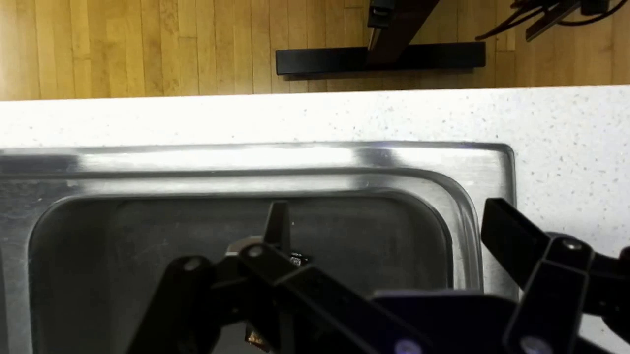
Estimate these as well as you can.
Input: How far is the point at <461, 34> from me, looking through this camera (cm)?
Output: That's 109.5 centimetres.
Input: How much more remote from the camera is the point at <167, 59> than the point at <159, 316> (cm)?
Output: Just about 103.9 centimetres.
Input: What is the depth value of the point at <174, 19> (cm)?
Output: Approximately 111.6 centimetres.
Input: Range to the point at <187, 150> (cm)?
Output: 29.0 centimetres.
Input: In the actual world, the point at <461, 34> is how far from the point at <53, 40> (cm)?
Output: About 126.9 centimetres, straight-line.
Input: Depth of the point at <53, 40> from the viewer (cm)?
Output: It's about 113.0 centimetres away.
